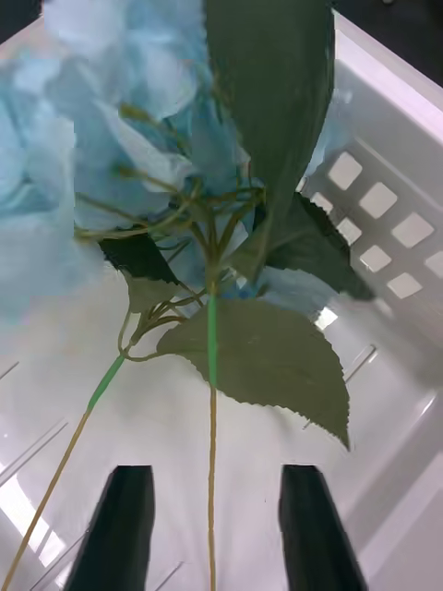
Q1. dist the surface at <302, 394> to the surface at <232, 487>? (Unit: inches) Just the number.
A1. 3.3

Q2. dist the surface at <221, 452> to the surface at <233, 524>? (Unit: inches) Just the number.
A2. 1.6

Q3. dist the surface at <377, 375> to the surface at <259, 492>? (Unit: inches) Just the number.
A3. 4.2

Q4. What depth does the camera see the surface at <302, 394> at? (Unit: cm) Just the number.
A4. 18.5

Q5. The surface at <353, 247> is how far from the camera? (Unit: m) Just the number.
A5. 0.242

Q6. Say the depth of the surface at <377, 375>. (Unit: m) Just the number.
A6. 0.242

